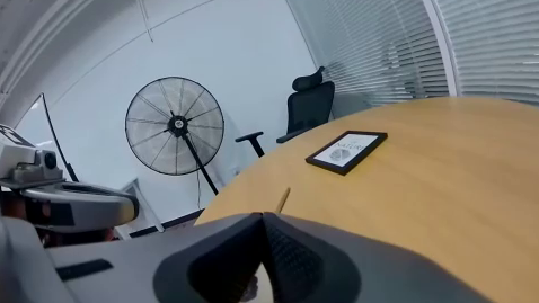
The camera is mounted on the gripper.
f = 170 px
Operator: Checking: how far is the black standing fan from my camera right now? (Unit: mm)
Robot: Its depth is about 1273 mm.
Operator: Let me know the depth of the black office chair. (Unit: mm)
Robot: Its depth is about 1269 mm.
